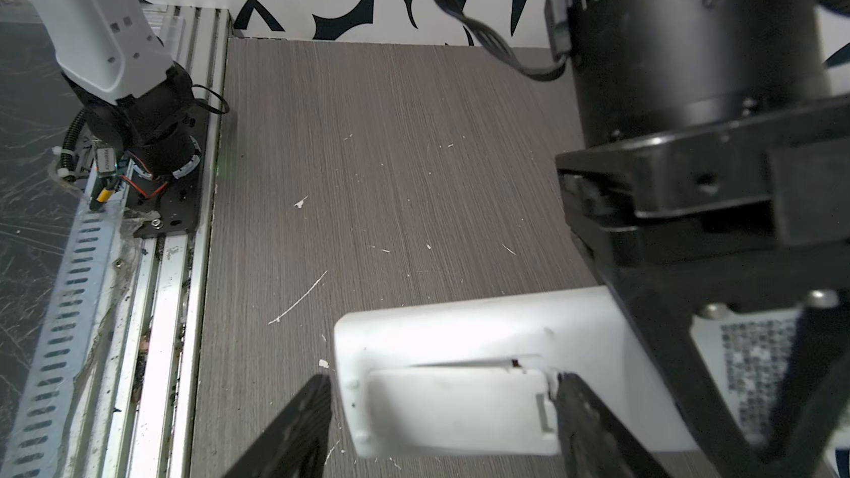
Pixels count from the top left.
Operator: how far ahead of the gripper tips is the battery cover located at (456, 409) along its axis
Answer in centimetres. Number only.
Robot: 0.7
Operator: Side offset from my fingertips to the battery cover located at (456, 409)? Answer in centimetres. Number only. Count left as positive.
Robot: -0.4
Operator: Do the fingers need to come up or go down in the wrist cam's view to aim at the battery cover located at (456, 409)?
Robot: down
